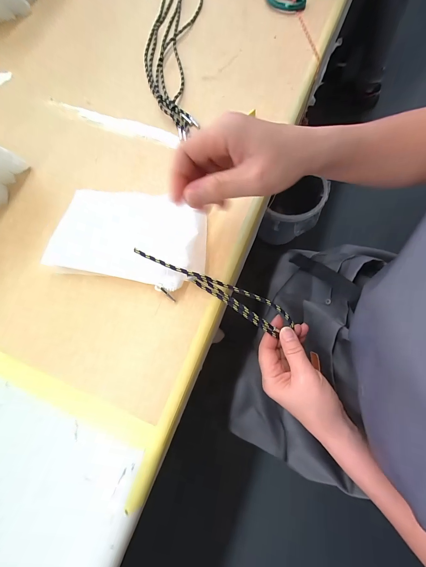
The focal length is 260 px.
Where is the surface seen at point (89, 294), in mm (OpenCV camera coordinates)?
(-156, 14, 323)

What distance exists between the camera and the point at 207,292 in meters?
0.310

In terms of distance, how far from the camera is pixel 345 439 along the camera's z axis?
26.1 cm

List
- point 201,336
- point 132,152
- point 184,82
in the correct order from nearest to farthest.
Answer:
point 201,336 < point 132,152 < point 184,82

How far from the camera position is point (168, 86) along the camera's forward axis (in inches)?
17.23

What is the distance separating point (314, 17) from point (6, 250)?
2.169 feet

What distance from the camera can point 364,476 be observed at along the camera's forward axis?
0.849ft

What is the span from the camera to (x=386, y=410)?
0.220m

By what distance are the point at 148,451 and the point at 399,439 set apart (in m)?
0.231

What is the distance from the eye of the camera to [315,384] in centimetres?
27.4

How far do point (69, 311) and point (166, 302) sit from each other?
123 mm

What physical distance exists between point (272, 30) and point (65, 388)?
2.219ft

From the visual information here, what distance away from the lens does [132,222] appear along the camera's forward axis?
0.319 meters

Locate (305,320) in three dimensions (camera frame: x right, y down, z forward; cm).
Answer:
(14.0, 5.6, 38.5)

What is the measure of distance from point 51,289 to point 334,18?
2.258 feet

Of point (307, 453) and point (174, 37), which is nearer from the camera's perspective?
point (307, 453)

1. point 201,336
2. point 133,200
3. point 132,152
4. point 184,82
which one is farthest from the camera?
point 184,82

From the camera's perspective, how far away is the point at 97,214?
0.325 metres

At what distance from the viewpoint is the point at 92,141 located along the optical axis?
41.6cm

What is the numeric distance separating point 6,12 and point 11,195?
0.436 meters

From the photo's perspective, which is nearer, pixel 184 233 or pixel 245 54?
pixel 184 233

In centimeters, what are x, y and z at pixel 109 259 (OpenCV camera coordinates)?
(-12.8, -3.0, 31.5)

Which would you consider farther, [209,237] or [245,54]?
[245,54]
